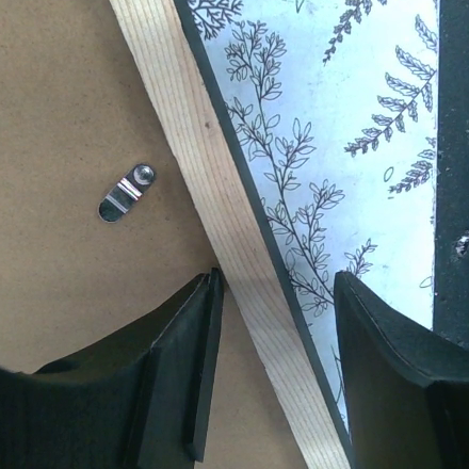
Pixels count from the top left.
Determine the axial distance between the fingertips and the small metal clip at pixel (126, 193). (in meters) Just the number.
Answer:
0.013
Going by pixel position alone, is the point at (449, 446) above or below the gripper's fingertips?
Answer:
below
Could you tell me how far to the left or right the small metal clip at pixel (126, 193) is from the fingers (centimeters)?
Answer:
left by 4.5
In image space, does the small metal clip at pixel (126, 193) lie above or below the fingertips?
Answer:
above
